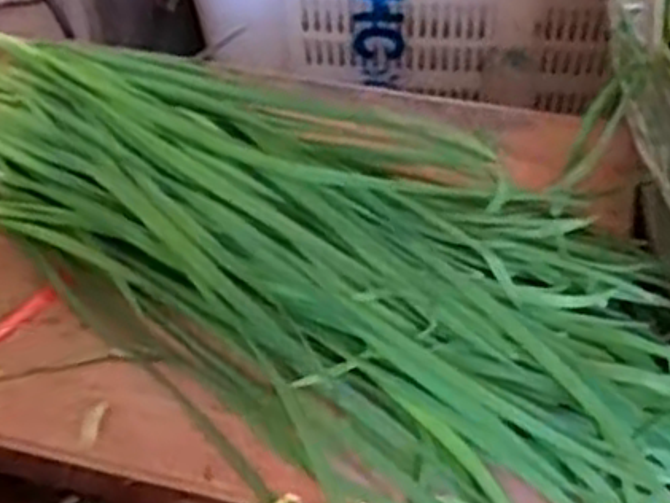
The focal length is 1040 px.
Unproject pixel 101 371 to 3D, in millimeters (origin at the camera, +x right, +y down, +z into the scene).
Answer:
(-128, 66, 570)

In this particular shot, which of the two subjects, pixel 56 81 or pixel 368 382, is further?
pixel 56 81

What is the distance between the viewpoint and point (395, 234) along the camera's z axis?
0.554 metres

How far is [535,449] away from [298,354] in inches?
5.24

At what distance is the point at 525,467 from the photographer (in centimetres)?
51.3

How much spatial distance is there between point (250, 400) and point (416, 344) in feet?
0.318

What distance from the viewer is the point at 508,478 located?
514 millimetres

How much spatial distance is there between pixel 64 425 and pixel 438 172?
0.248m

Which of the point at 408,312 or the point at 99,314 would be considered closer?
the point at 408,312

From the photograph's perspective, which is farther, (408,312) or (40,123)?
(40,123)

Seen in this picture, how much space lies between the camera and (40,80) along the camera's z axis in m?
0.599

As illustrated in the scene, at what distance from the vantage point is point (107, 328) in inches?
23.17

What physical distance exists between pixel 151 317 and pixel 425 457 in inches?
6.91

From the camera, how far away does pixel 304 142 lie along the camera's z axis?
1.991 feet

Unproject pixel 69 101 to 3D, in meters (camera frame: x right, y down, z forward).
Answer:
(-0.150, -0.085, 0.591)

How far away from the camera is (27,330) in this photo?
0.589 metres

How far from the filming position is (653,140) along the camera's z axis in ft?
1.596

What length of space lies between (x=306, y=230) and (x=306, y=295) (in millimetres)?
37

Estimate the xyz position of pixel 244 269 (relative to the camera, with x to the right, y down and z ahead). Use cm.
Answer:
(-4.9, 1.0, 55.8)

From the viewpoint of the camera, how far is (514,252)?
1.833 ft

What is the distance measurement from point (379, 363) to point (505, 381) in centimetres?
6.4
